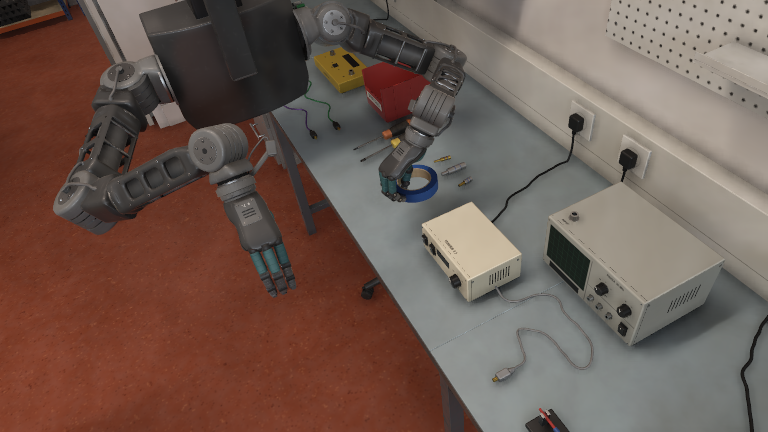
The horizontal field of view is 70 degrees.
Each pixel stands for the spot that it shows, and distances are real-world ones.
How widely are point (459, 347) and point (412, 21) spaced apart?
140.6cm

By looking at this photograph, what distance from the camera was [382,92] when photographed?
163.9 centimetres

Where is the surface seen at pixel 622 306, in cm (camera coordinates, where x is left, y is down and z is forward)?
(-44.9, 17.0, 102.3)

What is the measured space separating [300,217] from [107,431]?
3.984 feet

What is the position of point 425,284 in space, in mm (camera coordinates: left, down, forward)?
(-96, 158, 1253)

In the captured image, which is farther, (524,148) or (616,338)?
(524,148)

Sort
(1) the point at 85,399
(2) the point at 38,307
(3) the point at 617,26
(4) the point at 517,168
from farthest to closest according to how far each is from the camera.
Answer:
(2) the point at 38,307 > (1) the point at 85,399 > (4) the point at 517,168 > (3) the point at 617,26

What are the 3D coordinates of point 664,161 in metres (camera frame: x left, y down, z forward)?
(-0.627, -0.122, 1.216)

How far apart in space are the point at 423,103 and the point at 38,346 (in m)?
2.125

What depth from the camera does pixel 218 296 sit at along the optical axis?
94.84 inches

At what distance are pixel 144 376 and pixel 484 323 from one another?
1.591 meters

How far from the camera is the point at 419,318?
46.83 inches

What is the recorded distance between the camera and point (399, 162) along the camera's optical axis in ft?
3.882

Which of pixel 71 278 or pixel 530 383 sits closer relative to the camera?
pixel 530 383

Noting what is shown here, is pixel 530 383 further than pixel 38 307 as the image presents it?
No

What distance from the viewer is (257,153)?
312.9 cm

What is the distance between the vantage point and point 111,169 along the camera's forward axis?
1084 millimetres

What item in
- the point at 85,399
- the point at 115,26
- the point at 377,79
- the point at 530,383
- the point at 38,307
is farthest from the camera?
the point at 115,26

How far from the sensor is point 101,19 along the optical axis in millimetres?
2992

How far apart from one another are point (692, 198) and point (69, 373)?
231.0cm

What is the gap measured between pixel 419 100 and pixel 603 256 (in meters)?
0.482

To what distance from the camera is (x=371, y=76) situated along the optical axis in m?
1.761

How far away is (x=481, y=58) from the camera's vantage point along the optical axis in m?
1.745
